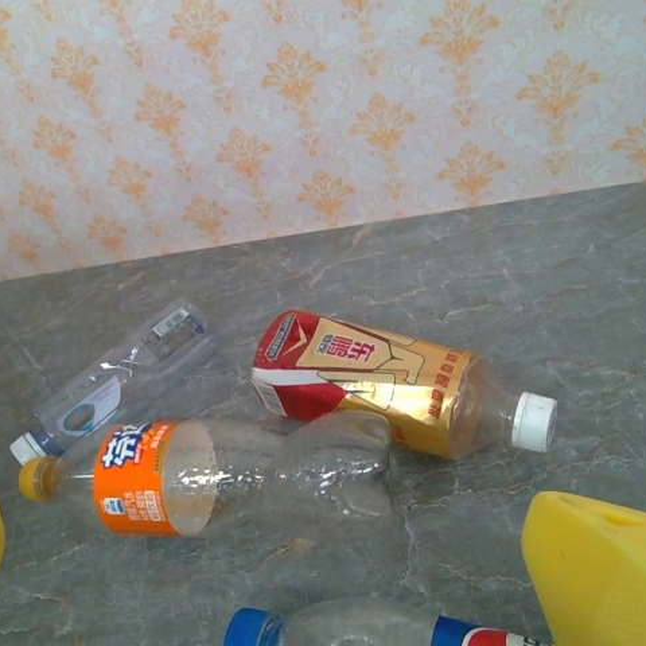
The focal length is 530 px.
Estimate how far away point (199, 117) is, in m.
0.53
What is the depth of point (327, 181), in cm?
53.8
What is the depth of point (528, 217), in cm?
47.0
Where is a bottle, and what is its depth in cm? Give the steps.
Location: (316, 364)
Opposite edges: (257, 351), (552, 429)
Apparent span = √((552 − 257)² + (429 − 351)²) = 305 px
Physical span ≈ 18.0 cm
Distance = focal length × physical span ÷ apparent span = 530 × 18.0 ÷ 305 = 31.3 cm
